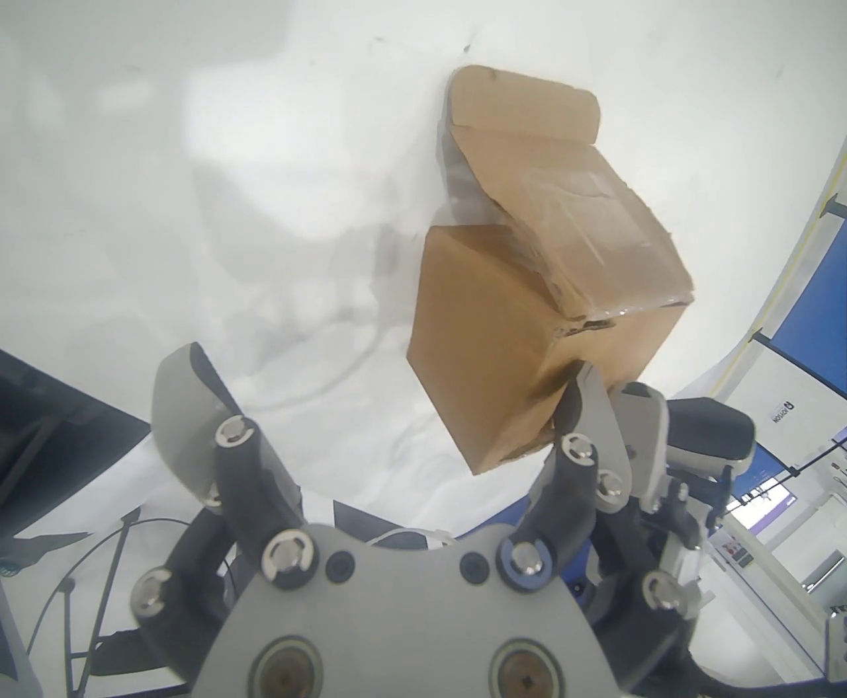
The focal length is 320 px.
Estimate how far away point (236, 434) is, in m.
0.083
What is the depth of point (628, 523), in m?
0.080
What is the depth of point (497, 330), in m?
0.115
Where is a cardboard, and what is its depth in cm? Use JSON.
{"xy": [583, 275], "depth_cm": 9.7}
